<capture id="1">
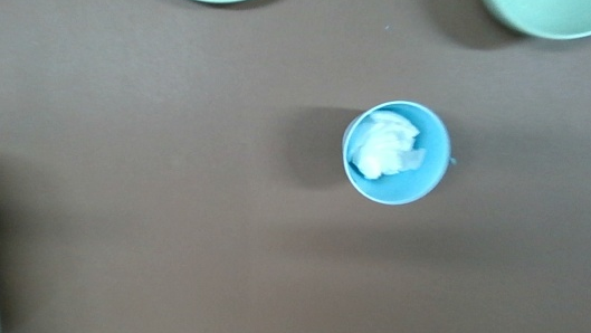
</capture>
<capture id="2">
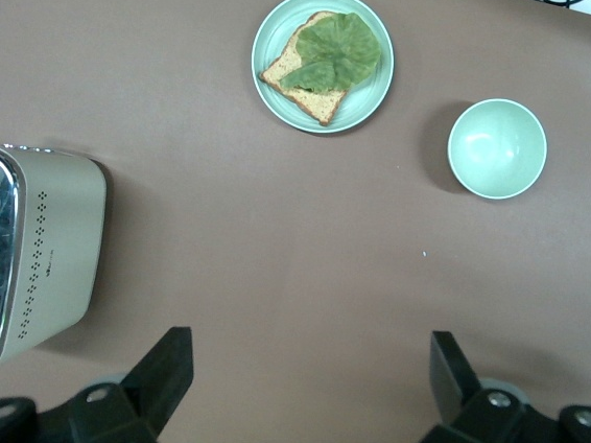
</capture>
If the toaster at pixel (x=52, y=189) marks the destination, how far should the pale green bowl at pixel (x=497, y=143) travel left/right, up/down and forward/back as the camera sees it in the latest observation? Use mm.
566 mm left, 69 mm down and 114 mm back

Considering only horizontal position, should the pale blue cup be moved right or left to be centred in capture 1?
Left

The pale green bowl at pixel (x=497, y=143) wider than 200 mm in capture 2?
No

